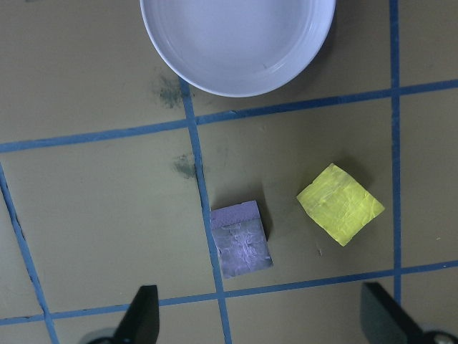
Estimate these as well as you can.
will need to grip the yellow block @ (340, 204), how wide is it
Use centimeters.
~7.8 cm
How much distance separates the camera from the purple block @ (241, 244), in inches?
~14.6 in
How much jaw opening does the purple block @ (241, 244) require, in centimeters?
~5.6 cm
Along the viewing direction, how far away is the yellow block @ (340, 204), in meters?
~0.359 m
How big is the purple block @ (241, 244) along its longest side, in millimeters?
~81 mm
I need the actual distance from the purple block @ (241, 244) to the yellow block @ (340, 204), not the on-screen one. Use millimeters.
~117 mm
